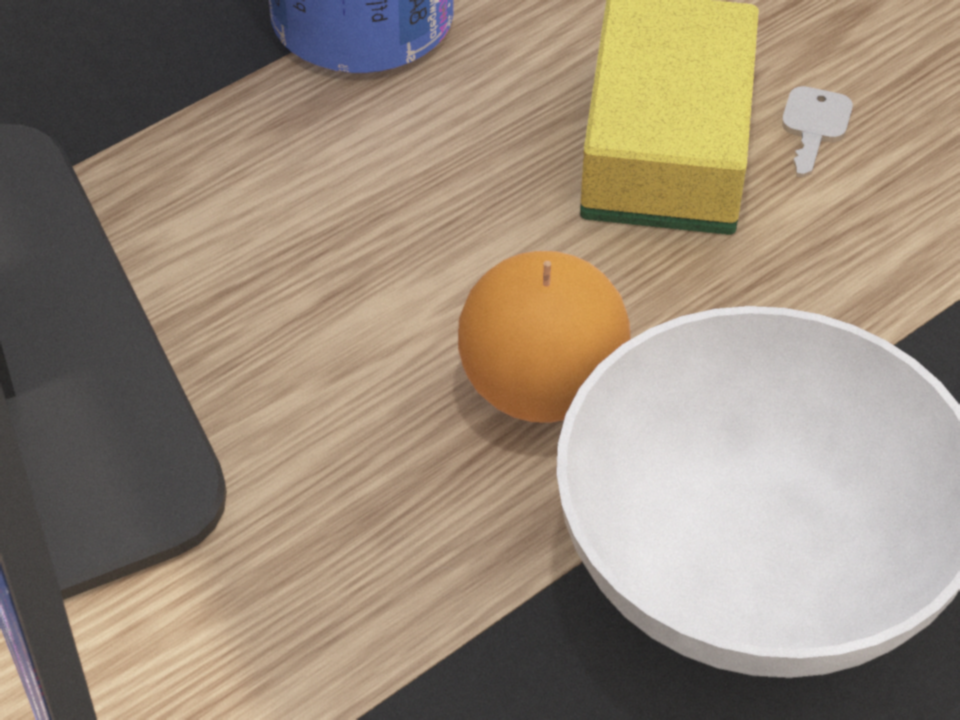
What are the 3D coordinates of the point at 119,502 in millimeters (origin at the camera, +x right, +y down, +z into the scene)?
(-122, 48, 673)

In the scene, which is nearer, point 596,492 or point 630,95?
point 596,492

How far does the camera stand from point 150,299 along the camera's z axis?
2.440ft

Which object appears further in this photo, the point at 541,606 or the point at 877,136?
the point at 877,136

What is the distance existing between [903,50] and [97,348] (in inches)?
14.09

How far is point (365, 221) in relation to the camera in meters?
0.770

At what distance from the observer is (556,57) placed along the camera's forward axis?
0.829 m

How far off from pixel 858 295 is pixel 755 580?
0.139 meters

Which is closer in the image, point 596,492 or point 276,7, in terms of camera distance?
point 596,492

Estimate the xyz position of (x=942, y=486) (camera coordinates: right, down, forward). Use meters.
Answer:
(0.152, 0.042, 0.657)

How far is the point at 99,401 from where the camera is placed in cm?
70.0

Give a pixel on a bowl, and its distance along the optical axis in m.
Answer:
(766, 490), 0.685 m

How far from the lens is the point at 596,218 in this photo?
76.8cm

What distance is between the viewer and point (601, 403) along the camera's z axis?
0.667 meters

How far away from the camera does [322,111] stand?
2.651 feet

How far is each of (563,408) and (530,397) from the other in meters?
0.013

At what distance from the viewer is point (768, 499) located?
2.240 ft
